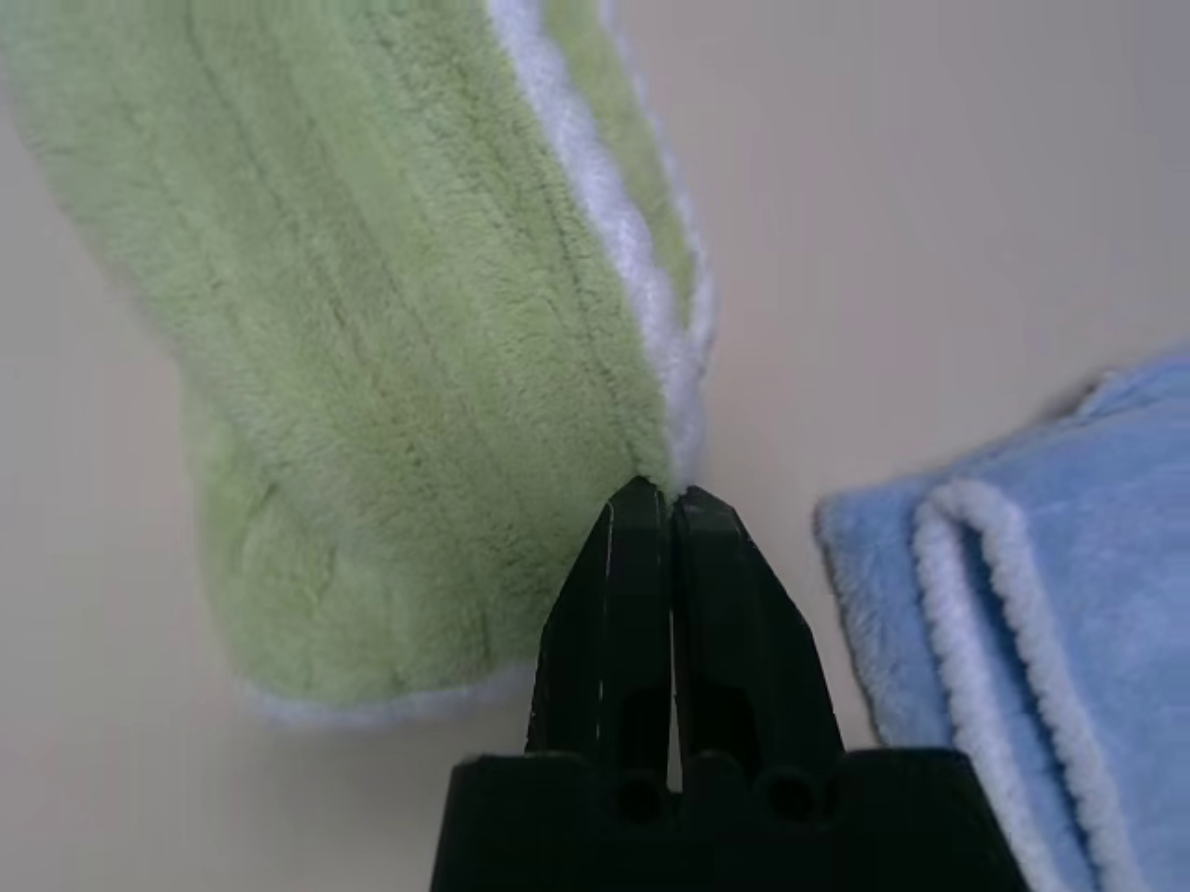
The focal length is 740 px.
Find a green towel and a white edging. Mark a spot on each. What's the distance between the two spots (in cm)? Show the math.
Green towel: pixel (395, 222), depth ≈ 14.7 cm
White edging: pixel (642, 274), depth ≈ 15.3 cm
Gap in the image plane ≈ 5.1 cm
Depth gap = 15.3 − 14.7 = 0.6 cm
Total distance = √(gap in the image plane² + depth gap²) = √(5.1² + 0.6²) = 5.1 cm
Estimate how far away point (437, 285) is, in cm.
14.8
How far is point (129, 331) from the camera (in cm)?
14.3
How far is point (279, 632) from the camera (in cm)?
14.2
